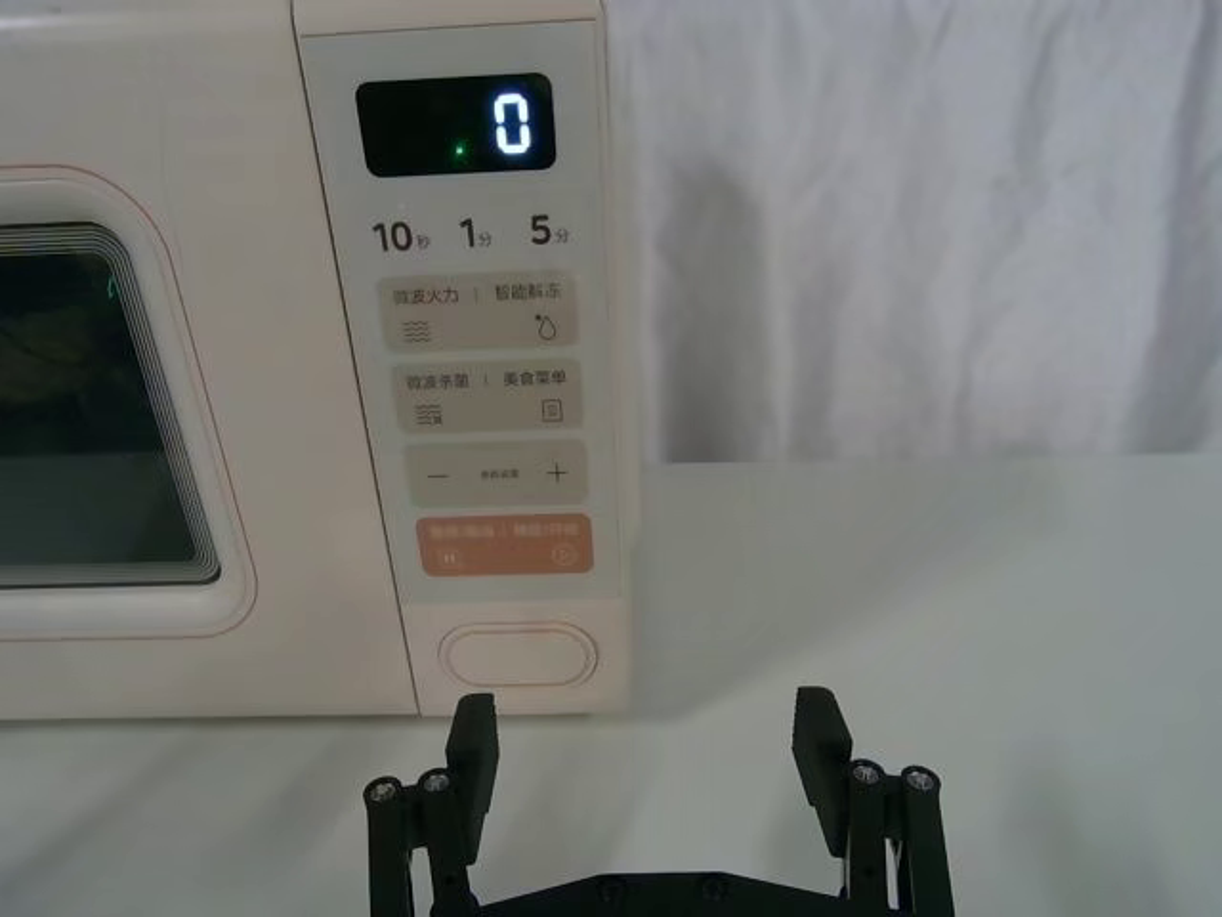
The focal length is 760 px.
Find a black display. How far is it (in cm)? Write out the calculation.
Location: (464, 125)
Opposite edges: (360, 131), (553, 120)
Size in pixels = √((553 − 360)² + (131 − 120)²) = 193 px
Real size ≈ 5.2 cm
Distance = focal length × real size / size in pixels = 760 × 5.2 / 193 = 20.5 cm
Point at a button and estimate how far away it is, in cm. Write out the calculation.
Location: (482, 654)
Opposite edges: (440, 655), (596, 655)
Size in pixels = 596 − 440 = 156 px
Real size ≈ 5.7 cm
Distance = focal length × real size / size in pixels = 760 × 5.7 / 156 = 27.8 cm
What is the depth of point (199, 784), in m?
0.28
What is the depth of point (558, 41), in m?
0.19
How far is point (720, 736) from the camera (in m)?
0.29
